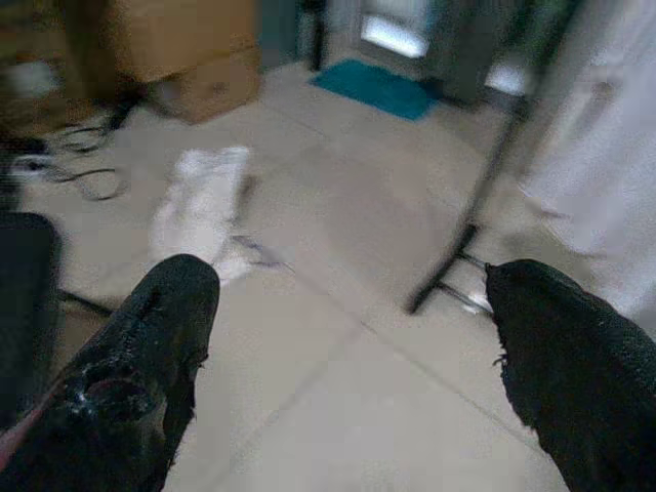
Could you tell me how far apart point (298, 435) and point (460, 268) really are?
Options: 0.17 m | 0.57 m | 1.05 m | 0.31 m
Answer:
0.57 m
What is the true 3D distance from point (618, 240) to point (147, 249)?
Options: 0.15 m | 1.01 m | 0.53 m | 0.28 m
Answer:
1.01 m
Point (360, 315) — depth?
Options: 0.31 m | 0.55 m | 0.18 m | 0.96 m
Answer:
0.96 m
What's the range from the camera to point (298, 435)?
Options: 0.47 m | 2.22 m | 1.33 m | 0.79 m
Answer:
0.79 m
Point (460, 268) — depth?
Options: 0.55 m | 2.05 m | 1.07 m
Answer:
1.07 m
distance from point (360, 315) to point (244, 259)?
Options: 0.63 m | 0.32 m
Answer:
0.32 m
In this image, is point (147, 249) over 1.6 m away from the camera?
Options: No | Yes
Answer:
No
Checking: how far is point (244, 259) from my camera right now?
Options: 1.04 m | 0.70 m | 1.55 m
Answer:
1.04 m
